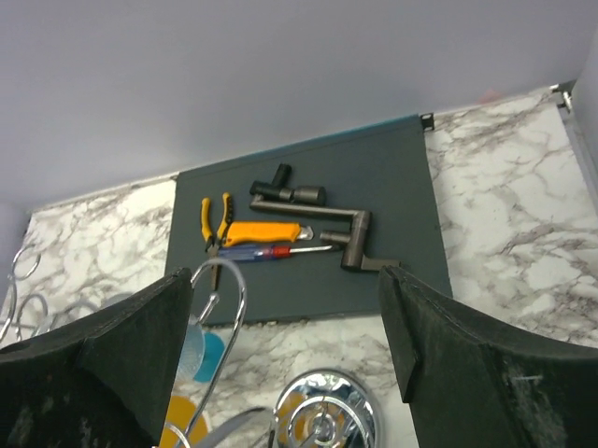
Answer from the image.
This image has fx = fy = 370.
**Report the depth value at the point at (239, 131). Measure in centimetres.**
63.9cm

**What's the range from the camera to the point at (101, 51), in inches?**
19.3in

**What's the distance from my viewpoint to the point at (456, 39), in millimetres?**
472mm

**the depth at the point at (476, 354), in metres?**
0.067m

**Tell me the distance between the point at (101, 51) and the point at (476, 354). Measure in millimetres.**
584mm

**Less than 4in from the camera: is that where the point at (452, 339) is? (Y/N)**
Y

